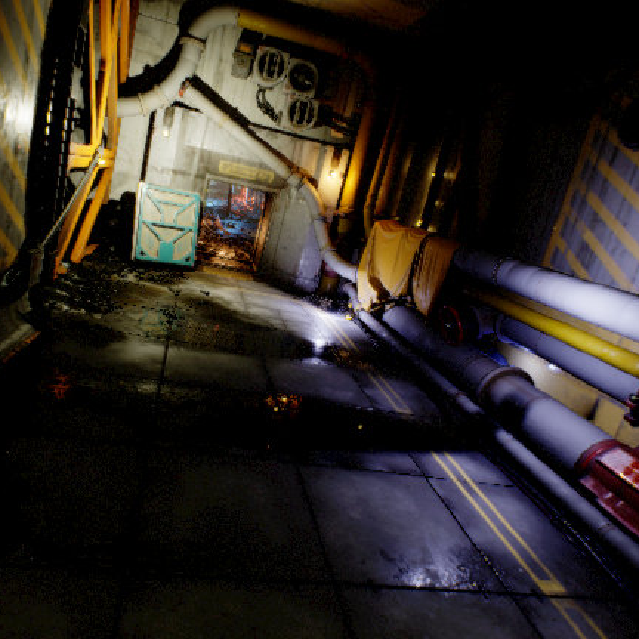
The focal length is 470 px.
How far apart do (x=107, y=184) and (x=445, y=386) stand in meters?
9.16

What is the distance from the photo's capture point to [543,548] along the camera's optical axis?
4.87 meters

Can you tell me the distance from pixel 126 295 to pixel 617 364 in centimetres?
792

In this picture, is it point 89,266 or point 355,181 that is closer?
point 89,266

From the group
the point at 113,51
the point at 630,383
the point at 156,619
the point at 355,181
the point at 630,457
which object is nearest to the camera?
the point at 156,619

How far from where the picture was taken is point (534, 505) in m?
5.58

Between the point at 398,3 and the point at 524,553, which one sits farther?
the point at 398,3

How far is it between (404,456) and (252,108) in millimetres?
9909

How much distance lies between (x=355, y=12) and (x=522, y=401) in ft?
32.0

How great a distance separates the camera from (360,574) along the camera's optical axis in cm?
385

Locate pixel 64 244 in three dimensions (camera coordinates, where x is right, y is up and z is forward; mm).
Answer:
(-4741, 1399, 8282)

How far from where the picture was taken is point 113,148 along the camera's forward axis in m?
11.0

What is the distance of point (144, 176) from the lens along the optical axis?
39.1ft

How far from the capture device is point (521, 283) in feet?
23.4

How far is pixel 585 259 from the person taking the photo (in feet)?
25.3

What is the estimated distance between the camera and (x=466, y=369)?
8004 millimetres

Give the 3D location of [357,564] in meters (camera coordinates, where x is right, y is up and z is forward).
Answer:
(0.27, -1.91, 3.94)

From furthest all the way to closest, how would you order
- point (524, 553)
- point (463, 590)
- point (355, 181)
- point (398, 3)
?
point (355, 181), point (398, 3), point (524, 553), point (463, 590)

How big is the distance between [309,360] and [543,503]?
389cm

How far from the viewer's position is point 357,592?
3674 mm

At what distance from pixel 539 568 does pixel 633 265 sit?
14.7 ft

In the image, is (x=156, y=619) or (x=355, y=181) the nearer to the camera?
(x=156, y=619)

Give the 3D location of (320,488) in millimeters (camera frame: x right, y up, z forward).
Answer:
(-20, -1618, 4750)
